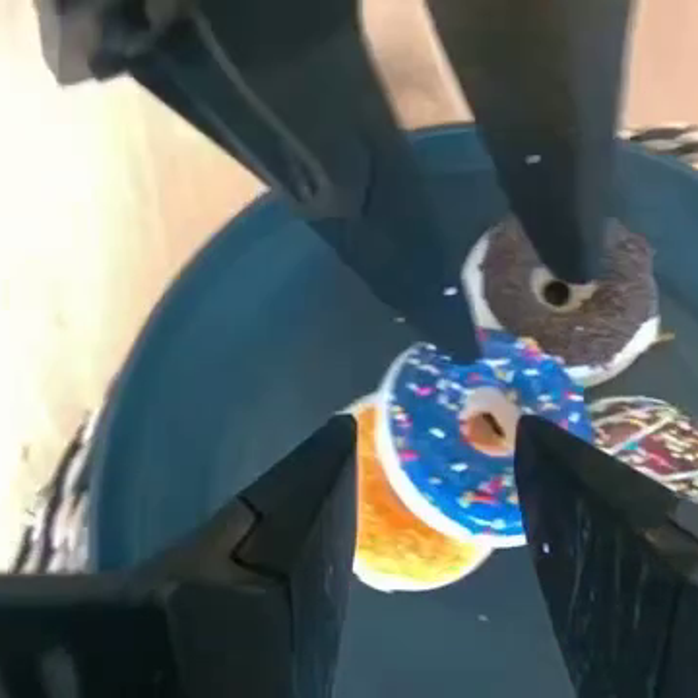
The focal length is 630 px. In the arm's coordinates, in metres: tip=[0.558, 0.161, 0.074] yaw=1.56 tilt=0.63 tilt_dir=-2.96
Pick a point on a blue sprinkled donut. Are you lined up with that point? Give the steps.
Blue sprinkled donut: at (448, 468)
Spot straight below the gripper: (445, 460)
Error right in the image ≈ 0.001 m
Error up in the image ≈ -0.001 m
Image right, in the arm's axes = (cos(yaw), sin(yaw)) = (cos(1.56), sin(1.56)) = (0.011, 1.000)
Image up, in the arm's axes = (-sin(yaw), cos(yaw)) = (-1.000, 0.011)
Move = error right × image right + error up × image up = 0.001 × (0.011, 1.000) + (-0.001) × (-1.000, 0.011) = (0.001, 0.001) m
Target = tip + move = (0.558, 0.161) + (0.001, 0.001) = (0.559, 0.162) m
Distance to move = √(0.001² + 0.001²) = 0.001 m
Lined up (within 0.02 m)? 0.001 < 0.02, so yes
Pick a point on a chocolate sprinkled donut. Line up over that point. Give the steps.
Chocolate sprinkled donut: at (590, 320)
Spot straight below the gripper: (445, 460)
Error right in the image ≈ 0.036 m
Error up in the image ≈ 0.036 m
Image right, in the arm's axes = (cos(yaw), sin(yaw)) = (cos(1.56), sin(1.56)) = (0.011, 1.000)
Image up, in the arm's axes = (-sin(yaw), cos(yaw)) = (-1.000, 0.011)
Move = error right × image right + error up × image up = 0.036 × (0.011, 1.000) + 0.036 × (-1.000, 0.011) = (-0.036, 0.036) m
Target = tip + move = (0.558, 0.161) + (-0.036, 0.036) = (0.522, 0.197) m
Distance to move = √((-0.036)² + 0.036²) = 0.051 m
Already lined up (within 0.02 m)? 0.051 ≥ 0.02, so no
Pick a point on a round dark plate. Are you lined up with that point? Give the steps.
Round dark plate: at (272, 340)
Spot straight below the gripper: (445, 460)
Error right in the image ≈ -0.048 m
Error up in the image ≈ 0.036 m
Image right, in the arm's axes = (cos(yaw), sin(yaw)) = (cos(1.56), sin(1.56)) = (0.011, 1.000)
Image up, in the arm's axes = (-sin(yaw), cos(yaw)) = (-1.000, 0.011)
Move = error right × image right + error up × image up = -0.048 × (0.011, 1.000) + 0.036 × (-1.000, 0.011) = (-0.037, -0.048) m
Target = tip + move = (0.558, 0.161) + (-0.037, -0.048) = (0.521, 0.113) m
Distance to move = √((-0.037)² + (-0.048)²) = 0.061 m
Lined up (within 0.02 m)? 0.061 ≥ 0.02, so no
